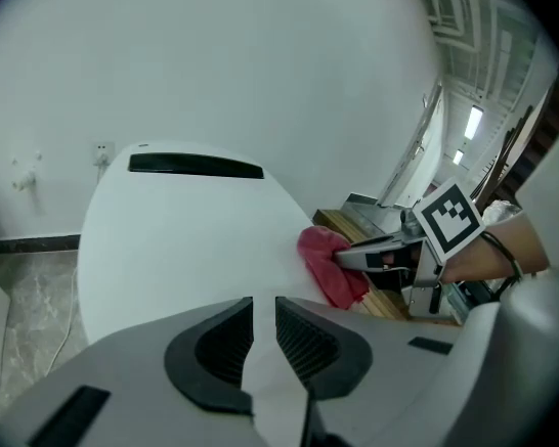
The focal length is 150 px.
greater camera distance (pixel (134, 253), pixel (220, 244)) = pixel (220, 244)
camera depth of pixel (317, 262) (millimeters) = 225
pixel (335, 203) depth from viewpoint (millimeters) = 1269
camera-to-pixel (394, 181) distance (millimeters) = 1734
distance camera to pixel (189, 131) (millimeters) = 434
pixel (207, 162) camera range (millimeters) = 274
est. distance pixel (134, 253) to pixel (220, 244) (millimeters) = 102
